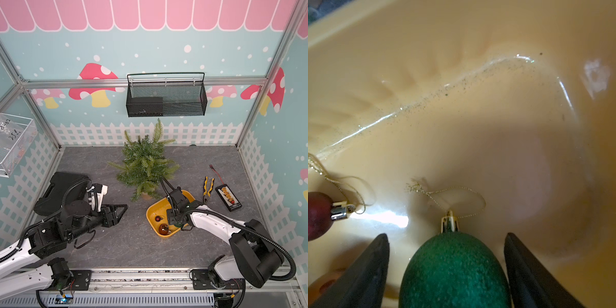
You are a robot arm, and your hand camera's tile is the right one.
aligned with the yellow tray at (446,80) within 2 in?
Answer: Nope.
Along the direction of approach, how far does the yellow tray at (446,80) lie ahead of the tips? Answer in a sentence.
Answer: The approach depth from the fingertips to the yellow tray at (446,80) is about 5.4 cm.
